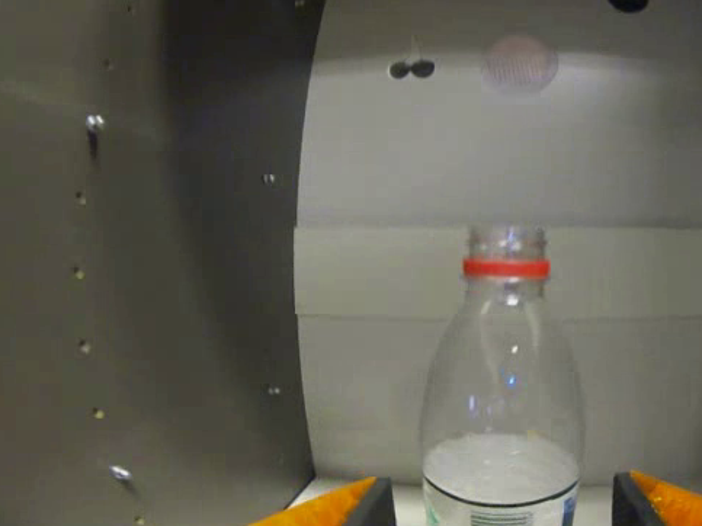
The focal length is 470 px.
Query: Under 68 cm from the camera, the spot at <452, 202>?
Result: Yes
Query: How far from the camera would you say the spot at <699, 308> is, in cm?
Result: Its depth is about 28.2 cm.
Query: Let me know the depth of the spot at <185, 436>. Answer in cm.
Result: I'd say 23.3 cm.
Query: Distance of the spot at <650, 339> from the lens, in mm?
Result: Somewhere near 298 mm.
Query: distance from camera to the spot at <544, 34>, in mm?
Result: Maybe 325 mm.
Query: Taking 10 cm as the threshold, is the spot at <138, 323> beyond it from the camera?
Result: Yes
